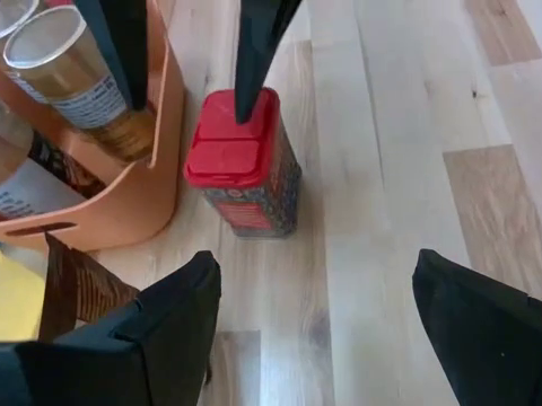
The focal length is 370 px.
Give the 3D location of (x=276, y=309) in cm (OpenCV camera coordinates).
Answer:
(0.3, 6.9, 23.6)

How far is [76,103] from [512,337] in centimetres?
27.3

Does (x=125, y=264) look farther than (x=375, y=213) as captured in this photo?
Yes

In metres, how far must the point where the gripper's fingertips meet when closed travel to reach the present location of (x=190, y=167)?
0.113

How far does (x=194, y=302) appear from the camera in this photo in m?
0.081

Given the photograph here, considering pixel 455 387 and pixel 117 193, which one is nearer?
pixel 455 387

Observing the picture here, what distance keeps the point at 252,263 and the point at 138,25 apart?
0.160 m

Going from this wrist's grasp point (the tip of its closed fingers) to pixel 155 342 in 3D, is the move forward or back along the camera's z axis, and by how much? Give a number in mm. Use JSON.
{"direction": "back", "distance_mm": 46}

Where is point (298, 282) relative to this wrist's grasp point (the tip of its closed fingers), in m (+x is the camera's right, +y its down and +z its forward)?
(0.005, 0.032, 0.131)

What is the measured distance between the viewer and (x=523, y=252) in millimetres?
214

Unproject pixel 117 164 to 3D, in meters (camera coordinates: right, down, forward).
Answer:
(-0.134, -0.034, 0.324)

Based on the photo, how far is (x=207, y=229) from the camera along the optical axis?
27.7 cm

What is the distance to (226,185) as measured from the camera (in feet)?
0.635

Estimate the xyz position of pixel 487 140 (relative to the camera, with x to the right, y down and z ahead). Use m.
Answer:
(0.154, -0.045, 0.254)

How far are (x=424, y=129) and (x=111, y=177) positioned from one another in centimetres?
26.1

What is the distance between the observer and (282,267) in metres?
0.248

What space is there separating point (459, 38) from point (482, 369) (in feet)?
1.029

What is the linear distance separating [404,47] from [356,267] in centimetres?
20.4

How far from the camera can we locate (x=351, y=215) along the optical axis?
0.253 metres

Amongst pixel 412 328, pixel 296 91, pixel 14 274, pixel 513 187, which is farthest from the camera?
pixel 296 91

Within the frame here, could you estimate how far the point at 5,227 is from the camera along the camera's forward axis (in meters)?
0.224

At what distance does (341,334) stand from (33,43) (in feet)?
0.881

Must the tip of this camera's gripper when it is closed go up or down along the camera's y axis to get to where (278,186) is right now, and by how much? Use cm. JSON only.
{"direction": "up", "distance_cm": 3.0}

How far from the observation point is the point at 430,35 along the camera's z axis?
31.4 cm

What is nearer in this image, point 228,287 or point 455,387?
point 455,387

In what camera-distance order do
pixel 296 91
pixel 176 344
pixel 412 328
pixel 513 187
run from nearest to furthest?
pixel 176 344 < pixel 412 328 < pixel 513 187 < pixel 296 91

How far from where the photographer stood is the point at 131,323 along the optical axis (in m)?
0.064
